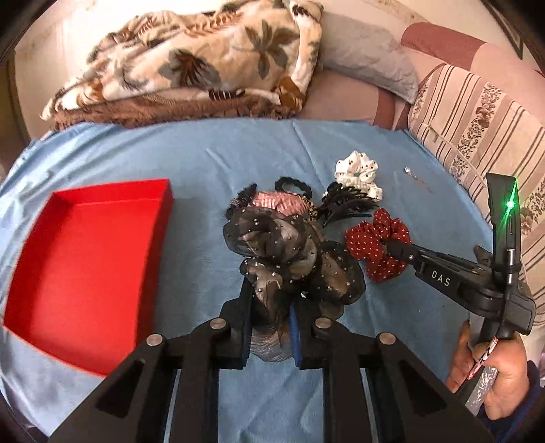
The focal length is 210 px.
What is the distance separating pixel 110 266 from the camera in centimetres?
18.6

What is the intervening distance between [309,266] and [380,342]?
5.2cm

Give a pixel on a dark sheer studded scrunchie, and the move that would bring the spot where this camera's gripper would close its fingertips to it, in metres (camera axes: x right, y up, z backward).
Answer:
(293, 256), offset (0.011, 0.021, 0.029)

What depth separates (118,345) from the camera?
138 mm

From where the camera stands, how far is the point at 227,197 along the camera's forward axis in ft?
0.922

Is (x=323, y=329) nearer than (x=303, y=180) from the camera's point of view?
Yes

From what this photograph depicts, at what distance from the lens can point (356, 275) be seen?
0.371 ft

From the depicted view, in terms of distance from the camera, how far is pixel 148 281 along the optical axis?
0.549 ft

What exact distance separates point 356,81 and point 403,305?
0.589 m

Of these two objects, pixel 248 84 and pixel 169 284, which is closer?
pixel 169 284

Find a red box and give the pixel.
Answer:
[88,266]

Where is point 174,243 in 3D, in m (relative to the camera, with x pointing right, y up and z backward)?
(-0.112, -0.017, -0.226)

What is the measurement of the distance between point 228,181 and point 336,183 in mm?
155

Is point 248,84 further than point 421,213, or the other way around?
point 248,84

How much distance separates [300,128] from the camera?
1.478ft

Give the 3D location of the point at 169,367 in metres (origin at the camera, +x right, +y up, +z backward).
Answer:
(-0.040, -0.055, -0.062)

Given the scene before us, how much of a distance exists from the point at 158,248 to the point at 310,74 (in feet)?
1.565

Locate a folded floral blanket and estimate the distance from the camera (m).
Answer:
(190, 67), 0.330 m

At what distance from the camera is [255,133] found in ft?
1.336

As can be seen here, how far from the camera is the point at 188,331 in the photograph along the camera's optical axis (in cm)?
16.5
